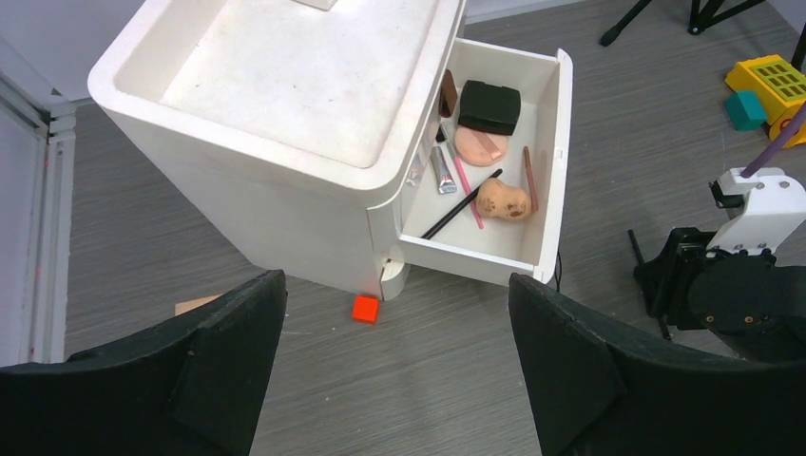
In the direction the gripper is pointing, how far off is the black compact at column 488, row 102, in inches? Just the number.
12.3

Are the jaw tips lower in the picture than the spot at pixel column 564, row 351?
no

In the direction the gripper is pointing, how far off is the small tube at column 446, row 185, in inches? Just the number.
9.1

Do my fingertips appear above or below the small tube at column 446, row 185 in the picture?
below

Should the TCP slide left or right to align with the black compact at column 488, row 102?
right

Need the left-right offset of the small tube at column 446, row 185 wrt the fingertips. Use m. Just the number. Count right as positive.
0.048

